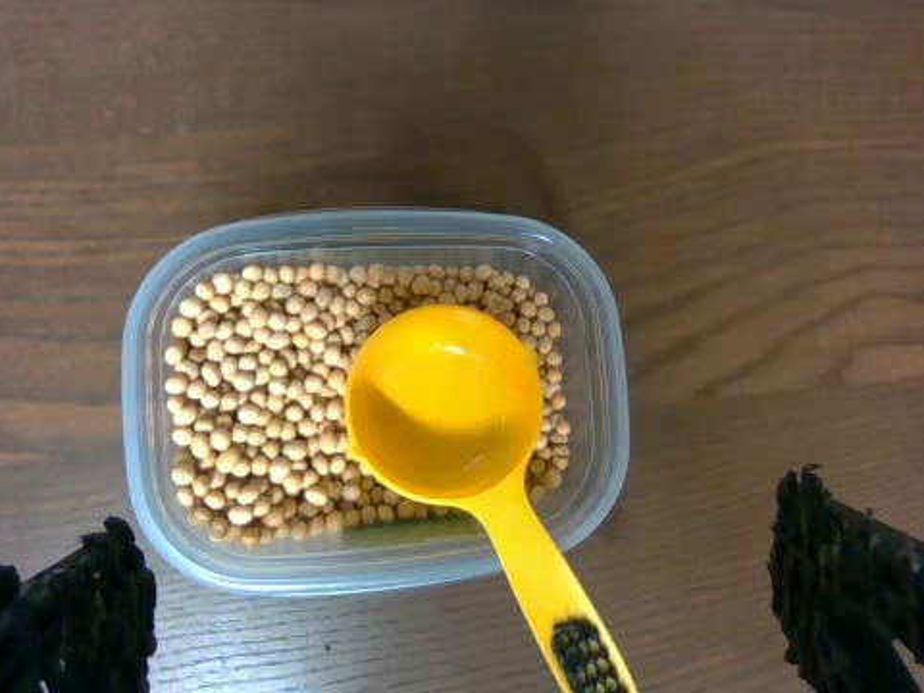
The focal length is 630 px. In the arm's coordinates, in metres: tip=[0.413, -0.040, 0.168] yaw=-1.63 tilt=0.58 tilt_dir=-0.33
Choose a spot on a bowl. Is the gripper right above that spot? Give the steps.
Bowl: at (412, 555)
Spot straight below the gripper: (377, 487)
Error right in the image: about 0.011 m
Error up in the image: about -0.021 m
Image right, in the arm's axes = (cos(yaw), sin(yaw)) = (cos(-1.63), sin(-1.63)) = (-0.059, -0.998)
Image up, in the arm's axes = (-sin(yaw), cos(yaw)) = (0.998, -0.059)
Move = error right * image right + error up * image up = 0.011 * (-0.059, -0.998) + (-0.021) * (0.998, -0.059) = (-0.022, -0.010) m
Target = tip + move = (0.413, -0.040) + (-0.022, -0.010) = (0.391, -0.050) m
Distance to move = sqrt((-0.022)^2 + (-0.010)^2) = 0.024 m
Lined up (within 0.02 m)? 0.024 >= 0.02, so no
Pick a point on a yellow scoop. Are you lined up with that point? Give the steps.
Yellow scoop: at (441, 385)
Spot straight below the gripper: (377, 487)
Error right in the image: about 0.021 m
Error up in the image: about 0.034 m
Image right, in the arm's axes = (cos(yaw), sin(yaw)) = (cos(-1.63), sin(-1.63)) = (-0.059, -0.998)
Image up, in the arm's axes = (-sin(yaw), cos(yaw)) = (0.998, -0.059)
Move = error right * image right + error up * image up = 0.021 * (-0.059, -0.998) + 0.034 * (0.998, -0.059) = (0.033, -0.023) m
Target = tip + move = (0.413, -0.040) + (0.033, -0.023) = (0.446, -0.063) m
Distance to move = sqrt(0.033^2 + (-0.023)^2) = 0.040 m
Lined up (within 0.02 m)? 0.040 >= 0.02, so no
